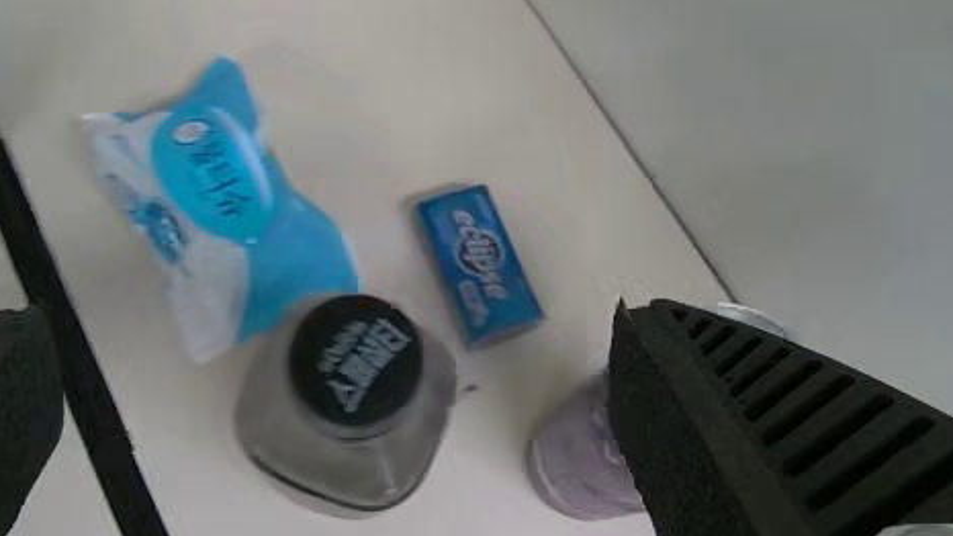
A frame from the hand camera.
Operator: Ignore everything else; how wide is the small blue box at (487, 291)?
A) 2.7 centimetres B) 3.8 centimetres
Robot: B
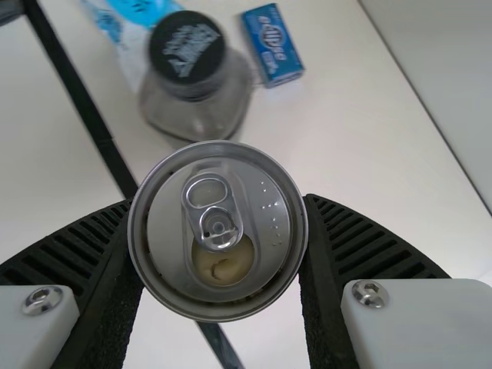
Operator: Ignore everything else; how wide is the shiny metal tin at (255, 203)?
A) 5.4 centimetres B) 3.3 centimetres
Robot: A
